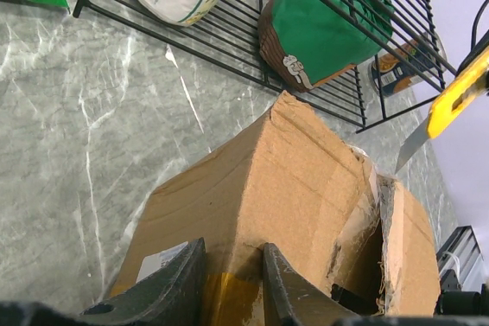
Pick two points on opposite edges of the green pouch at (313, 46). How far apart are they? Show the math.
Actual size ≈ 13.8 cm
Edges: (258, 46), (381, 46)
Size in the image = 381 − 258 = 123 px
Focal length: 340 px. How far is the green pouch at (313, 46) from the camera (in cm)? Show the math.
Distance from the camera = focal length × actual size / size in the image = 340 × 13.8 / 123 = 38.1 cm
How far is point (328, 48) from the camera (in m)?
0.374
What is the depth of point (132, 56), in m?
0.319
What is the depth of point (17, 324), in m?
0.033
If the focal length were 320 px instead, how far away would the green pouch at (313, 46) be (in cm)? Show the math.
Distance from the camera = focal length × actual size / size in the image = 320 × 13.8 / 123 = 35.9 cm
